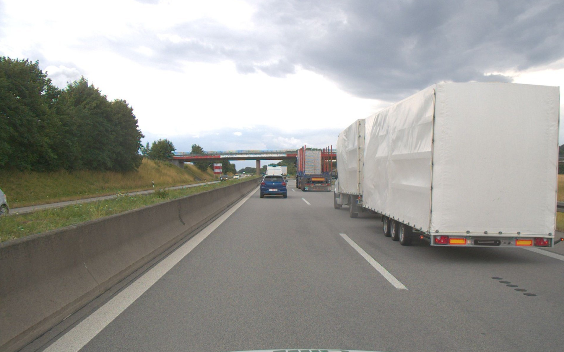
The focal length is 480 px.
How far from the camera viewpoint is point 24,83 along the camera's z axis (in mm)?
41445

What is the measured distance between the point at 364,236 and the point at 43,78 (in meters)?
45.7

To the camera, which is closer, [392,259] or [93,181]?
[392,259]

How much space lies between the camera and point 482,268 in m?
7.59

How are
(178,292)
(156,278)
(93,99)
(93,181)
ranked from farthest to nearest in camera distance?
(93,99) → (93,181) → (156,278) → (178,292)

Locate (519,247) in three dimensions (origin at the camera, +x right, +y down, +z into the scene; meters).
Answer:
(3.64, 1.05, 7.30)

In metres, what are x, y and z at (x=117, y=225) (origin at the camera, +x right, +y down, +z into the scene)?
(-2.52, 0.72, 7.35)

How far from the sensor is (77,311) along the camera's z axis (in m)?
5.30

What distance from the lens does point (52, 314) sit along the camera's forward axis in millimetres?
4686

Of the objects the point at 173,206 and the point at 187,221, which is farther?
the point at 187,221

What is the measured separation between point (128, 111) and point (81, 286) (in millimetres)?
64644

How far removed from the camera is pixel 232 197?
2486 centimetres

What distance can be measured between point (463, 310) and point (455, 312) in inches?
5.1

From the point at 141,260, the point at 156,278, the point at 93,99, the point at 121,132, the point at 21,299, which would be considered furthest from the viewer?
the point at 121,132

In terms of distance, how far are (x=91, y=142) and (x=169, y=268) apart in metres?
52.9

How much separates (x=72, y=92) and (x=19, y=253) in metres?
59.4

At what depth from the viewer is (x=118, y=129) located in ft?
205

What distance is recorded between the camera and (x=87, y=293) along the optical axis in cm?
563

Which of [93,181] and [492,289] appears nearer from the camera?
[492,289]

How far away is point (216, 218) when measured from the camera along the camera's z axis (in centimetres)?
1656

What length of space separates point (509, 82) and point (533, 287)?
2.86 metres

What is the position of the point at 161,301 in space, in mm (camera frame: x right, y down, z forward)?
(-1467, 1449, 5808)

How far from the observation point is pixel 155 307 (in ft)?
18.4
